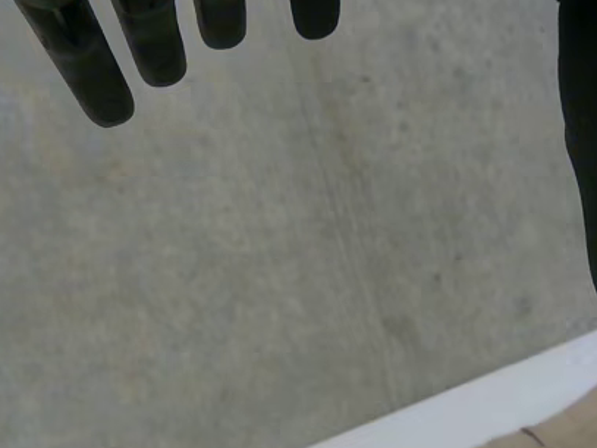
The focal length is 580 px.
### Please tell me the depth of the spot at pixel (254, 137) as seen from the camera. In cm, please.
Roughly 70.7 cm from the viewpoint.

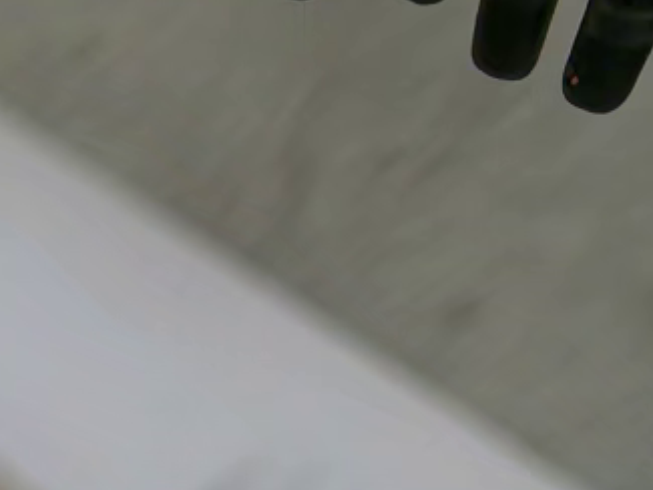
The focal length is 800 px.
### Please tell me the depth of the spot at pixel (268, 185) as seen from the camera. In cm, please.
Roughly 69.3 cm from the viewpoint.

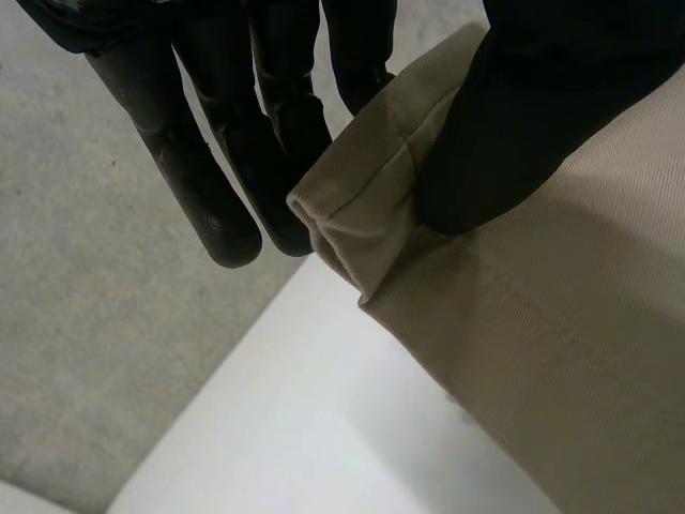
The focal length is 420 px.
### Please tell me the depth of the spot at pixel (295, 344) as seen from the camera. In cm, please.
Roughly 54.7 cm from the viewpoint.

